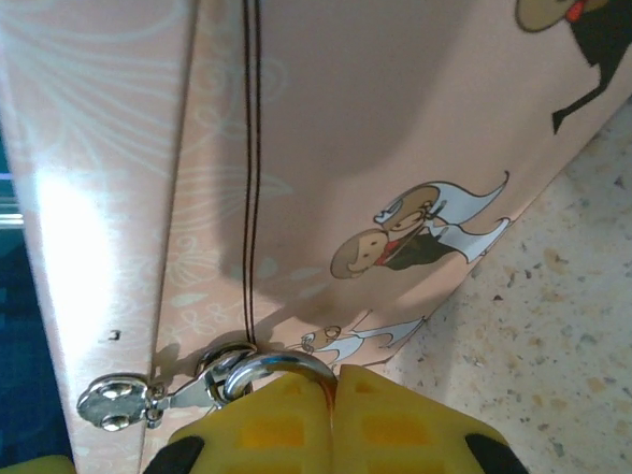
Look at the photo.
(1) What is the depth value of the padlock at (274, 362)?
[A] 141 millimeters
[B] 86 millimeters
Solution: B
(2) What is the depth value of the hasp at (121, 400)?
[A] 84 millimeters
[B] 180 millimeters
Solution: A
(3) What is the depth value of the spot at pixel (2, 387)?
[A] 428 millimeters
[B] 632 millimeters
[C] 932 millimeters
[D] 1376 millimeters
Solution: B
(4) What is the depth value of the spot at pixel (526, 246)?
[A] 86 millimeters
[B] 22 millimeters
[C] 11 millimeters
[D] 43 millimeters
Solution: A
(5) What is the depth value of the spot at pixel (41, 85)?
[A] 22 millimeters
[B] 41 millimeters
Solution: B
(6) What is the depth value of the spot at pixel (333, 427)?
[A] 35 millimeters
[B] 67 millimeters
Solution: B
